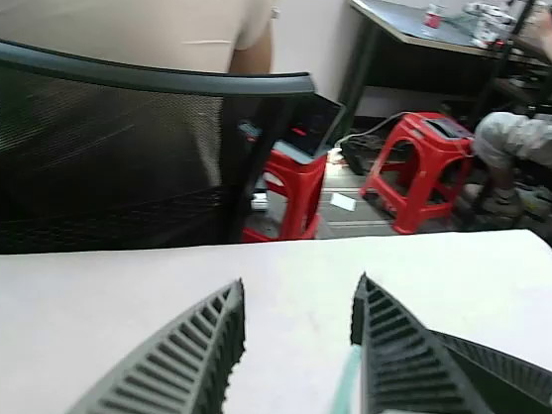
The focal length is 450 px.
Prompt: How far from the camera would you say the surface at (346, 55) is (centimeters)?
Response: Measured from the camera, the surface at (346, 55) is 248.0 centimeters away.

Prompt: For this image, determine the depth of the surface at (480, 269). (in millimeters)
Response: The surface at (480, 269) is at a depth of 593 millimeters.

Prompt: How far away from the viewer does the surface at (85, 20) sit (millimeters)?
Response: The camera is separated from the surface at (85, 20) by 523 millimeters.

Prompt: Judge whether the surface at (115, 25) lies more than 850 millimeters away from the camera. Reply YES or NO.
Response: NO.

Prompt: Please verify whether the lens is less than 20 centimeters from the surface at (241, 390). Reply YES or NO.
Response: NO.

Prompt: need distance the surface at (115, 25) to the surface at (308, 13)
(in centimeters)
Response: Straight-line distance, the surface at (115, 25) to the surface at (308, 13): 196.1 centimeters.

